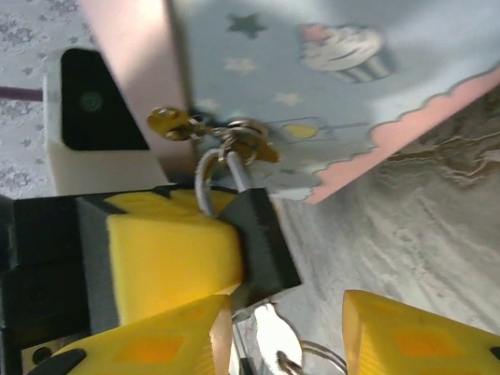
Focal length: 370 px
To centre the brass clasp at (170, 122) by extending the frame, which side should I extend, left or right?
left
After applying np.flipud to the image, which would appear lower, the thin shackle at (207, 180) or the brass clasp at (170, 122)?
the brass clasp
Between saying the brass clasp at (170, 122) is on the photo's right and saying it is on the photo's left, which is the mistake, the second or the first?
the first
